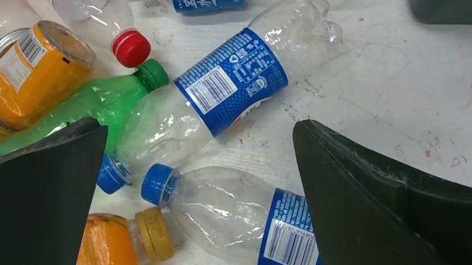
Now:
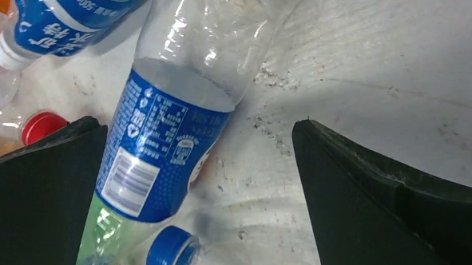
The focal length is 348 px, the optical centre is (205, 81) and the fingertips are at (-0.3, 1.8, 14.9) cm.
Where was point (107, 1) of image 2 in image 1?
out of view
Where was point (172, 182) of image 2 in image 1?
[237, 103]
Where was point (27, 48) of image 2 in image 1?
out of view
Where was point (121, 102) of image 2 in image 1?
[229, 43]
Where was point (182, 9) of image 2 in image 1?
[291, 14]
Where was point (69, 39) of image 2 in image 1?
out of view
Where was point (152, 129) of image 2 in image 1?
[247, 63]
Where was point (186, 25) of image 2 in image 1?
[293, 22]
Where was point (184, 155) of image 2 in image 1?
[254, 90]
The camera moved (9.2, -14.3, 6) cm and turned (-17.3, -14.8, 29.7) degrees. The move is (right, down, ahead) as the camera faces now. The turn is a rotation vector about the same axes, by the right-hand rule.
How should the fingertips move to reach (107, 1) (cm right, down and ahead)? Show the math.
Same point in image 1: out of view, so can't triangulate
Depth ≈ 20.1 cm
Right of the camera = (x - centre x) · depth / focal length = (107 - 205) · 20.1 / 348 = -5.7 cm
Down from the camera = (y - centre y) · depth / focal length = (1 - 81) · 20.1 / 348 = -4.6 cm
From the fingertips = (right, down, depth) - fingertips = (-5.7, -4.6, 20.1) - (-0.3, 1.8, 14.9) = (-5.4, -6.4, 5.2) cm
Would closing now pinch that exact spot? no
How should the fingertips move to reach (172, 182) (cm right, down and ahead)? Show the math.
Same point in image 1: (237, 103)
Lens distortion: small
Corrected for the turn = (237, 103) rotated by (17.3, 14.8, -29.7) degrees = (310, -47)
Disparity in y = -47 - 182 = -229 px
Pixels from centre = -47 - 81 = -128 px
Depth = (focal length · move down - pixels from centre · move ahead) / disparity = (348 · (-14.3) - (-128) · 6) / (-229) = (-4976.4 - (-768)) / (-229) = -4208.4 / (-229) = 18.4 cm
Right of the camera = (x - centre x) · depth / focal length = (172 - 205) · 18.4 / 348 = -1.7 cm
Down from the camera = (y - centre y) · depth / focal length = (182 - 81) · 18.4 / 348 = 5.3 cm
From the fingertips = (right, down, depth) - fingertips = (-1.7, 5.3, 18.4) - (-0.3, 1.8, 14.9) = (-1.4, 3.5, 3.5) cm
Would closing now pinch that exact spot? no
